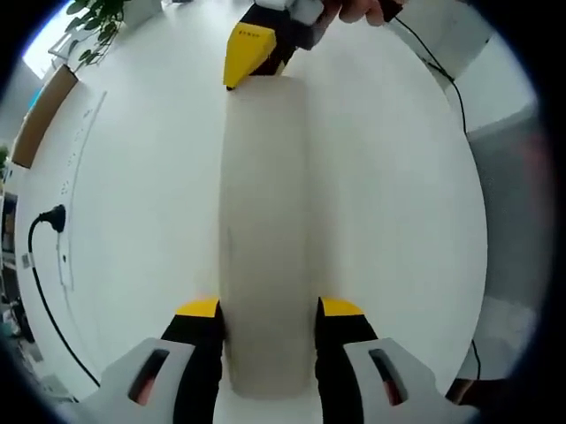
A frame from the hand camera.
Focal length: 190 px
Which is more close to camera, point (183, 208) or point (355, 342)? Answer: point (355, 342)
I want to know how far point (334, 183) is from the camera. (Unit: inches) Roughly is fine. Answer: 5 inches
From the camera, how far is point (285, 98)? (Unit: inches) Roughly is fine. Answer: 4 inches
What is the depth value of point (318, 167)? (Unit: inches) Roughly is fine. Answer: 5 inches
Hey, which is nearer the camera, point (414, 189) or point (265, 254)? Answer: point (265, 254)
